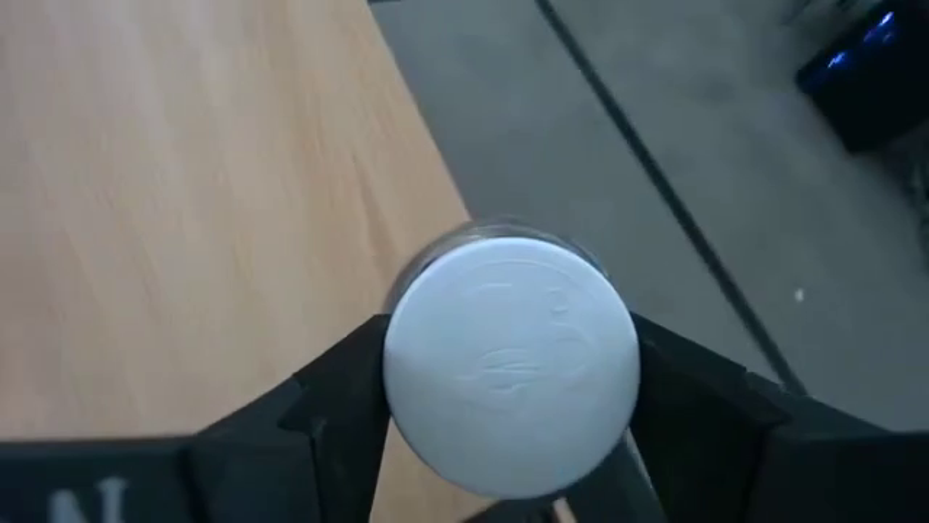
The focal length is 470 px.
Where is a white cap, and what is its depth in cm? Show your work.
Position in the image: (511, 346)
Endpoints: (383, 367), (637, 367)
Size in pixels = 637 − 383 = 254 px
True size ≈ 4.8 cm
Distance from the camera = focal length × true size ÷ size in pixels = 470 × 4.8 ÷ 254 = 8.9 cm
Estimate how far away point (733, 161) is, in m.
1.48
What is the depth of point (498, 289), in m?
0.09
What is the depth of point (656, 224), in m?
1.29
